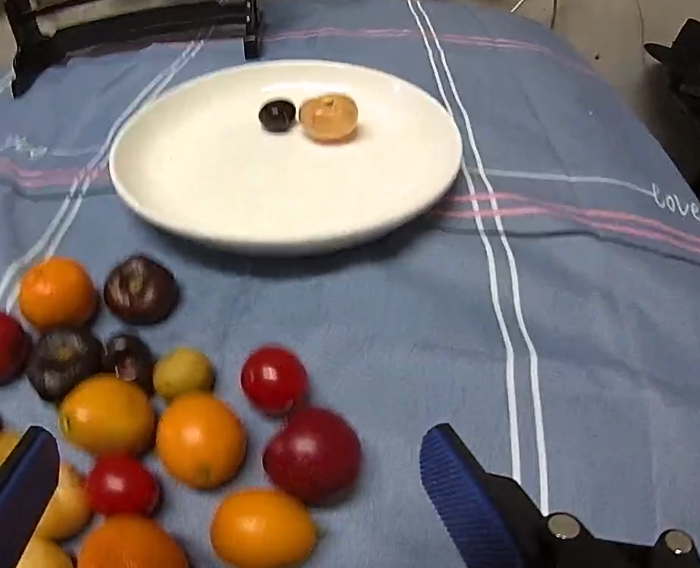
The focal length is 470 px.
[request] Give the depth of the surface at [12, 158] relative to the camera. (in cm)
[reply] roughly 35.0 centimetres
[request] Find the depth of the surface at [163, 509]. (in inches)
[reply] roughly 6.7 inches
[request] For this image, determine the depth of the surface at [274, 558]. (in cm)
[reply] roughly 14.4 centimetres
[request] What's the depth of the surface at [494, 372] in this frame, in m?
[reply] roughly 0.224 metres
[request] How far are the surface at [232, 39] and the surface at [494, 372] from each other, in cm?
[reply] roughly 55.3 centimetres
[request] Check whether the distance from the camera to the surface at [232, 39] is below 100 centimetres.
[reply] yes
